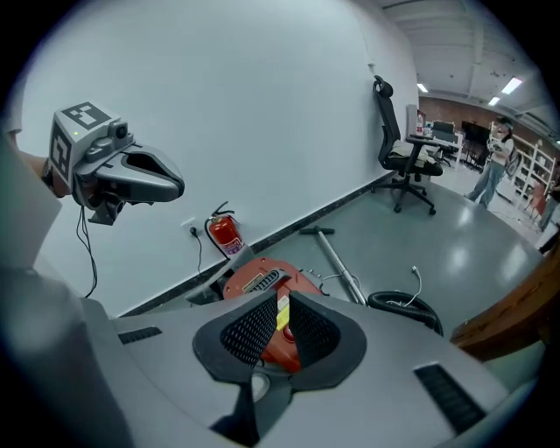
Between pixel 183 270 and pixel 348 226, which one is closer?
pixel 183 270

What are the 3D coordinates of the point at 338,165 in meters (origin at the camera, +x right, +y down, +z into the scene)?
(0.452, -0.476, 0.944)

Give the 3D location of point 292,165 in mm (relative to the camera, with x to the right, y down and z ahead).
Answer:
(73, -373, 774)

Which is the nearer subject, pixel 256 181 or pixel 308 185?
pixel 256 181

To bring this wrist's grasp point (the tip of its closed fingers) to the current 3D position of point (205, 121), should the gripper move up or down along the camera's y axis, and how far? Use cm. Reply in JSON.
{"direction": "up", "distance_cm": 52.9}

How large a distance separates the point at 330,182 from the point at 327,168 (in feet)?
0.40

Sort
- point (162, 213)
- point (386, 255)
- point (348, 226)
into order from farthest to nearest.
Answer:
point (348, 226)
point (386, 255)
point (162, 213)

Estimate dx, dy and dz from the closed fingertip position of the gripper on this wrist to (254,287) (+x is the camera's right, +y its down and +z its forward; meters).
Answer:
(-0.049, 0.076, 0.154)

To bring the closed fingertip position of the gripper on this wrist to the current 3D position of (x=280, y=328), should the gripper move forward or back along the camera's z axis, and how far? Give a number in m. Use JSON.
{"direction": "forward", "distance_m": 0.116}

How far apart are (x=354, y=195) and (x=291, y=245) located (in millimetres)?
851

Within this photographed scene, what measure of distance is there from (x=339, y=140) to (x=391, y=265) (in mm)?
926

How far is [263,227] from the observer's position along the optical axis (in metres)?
0.89

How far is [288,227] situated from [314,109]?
82.3 cm

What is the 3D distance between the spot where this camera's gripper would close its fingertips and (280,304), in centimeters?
19.3

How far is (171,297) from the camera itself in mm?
740

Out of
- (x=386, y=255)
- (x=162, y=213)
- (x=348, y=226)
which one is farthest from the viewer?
(x=348, y=226)

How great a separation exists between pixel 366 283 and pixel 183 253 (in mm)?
1069

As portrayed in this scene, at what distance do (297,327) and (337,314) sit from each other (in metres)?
0.04

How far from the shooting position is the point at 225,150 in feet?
1.85

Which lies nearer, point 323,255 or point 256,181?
point 256,181

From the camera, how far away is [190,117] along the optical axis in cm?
41.8

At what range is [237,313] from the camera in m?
0.07

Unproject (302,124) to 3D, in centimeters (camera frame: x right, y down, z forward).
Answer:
(12.7, -60.2, 66.8)

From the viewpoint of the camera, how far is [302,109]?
620 millimetres

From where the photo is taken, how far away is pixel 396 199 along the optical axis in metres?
1.09

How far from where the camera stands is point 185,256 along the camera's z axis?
703 mm

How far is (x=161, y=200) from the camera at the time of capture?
0.12 metres
